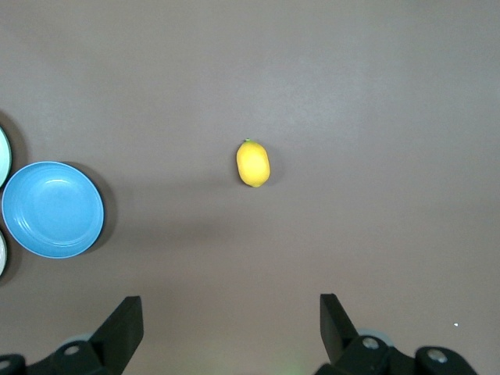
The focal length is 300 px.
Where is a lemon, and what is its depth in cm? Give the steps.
Pixel: (252, 160)
Opposite edges: (248, 139), (257, 185)
Apparent size = sqrt((257 - 248)^2 + (185 - 139)^2) = 47 px
True size ≈ 9.1 cm
Distance from the camera = focal length * true size / apparent size = 300 * 9.1 / 47 = 58.1 cm
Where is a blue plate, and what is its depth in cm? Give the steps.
Pixel: (52, 208)
Opposite edges: (52, 162), (52, 257)
Apparent size = 257 - 162 = 95 px
True size ≈ 19.6 cm
Distance from the camera = focal length * true size / apparent size = 300 * 19.6 / 95 = 61.9 cm
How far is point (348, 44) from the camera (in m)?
0.576
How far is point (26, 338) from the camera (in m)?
0.672
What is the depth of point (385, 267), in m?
0.654
